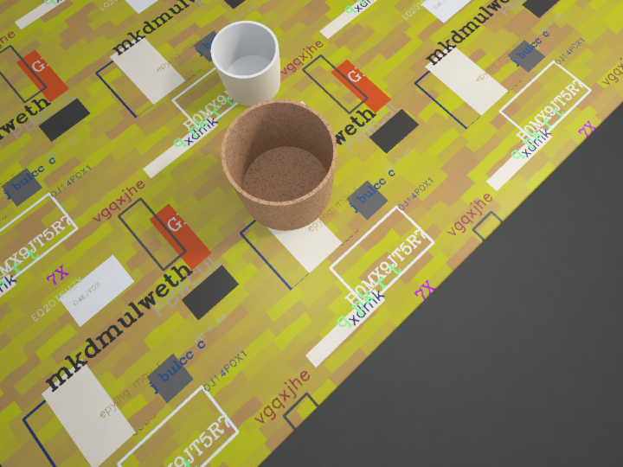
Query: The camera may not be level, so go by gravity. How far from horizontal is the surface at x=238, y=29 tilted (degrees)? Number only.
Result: 89
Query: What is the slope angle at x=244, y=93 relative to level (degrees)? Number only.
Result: 87
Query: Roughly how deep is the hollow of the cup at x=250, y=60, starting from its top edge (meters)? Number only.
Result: 0.04
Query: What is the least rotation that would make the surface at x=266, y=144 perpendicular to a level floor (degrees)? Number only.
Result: 1
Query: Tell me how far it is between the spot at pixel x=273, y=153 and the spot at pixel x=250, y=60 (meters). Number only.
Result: 0.12
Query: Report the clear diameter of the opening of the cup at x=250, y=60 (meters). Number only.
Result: 0.06
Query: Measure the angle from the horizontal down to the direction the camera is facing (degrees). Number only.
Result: 76
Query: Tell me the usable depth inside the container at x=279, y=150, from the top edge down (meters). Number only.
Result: 0.08
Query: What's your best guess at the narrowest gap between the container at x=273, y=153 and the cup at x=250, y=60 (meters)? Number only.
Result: 0.05
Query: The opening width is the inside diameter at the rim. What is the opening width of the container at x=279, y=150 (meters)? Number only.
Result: 0.09
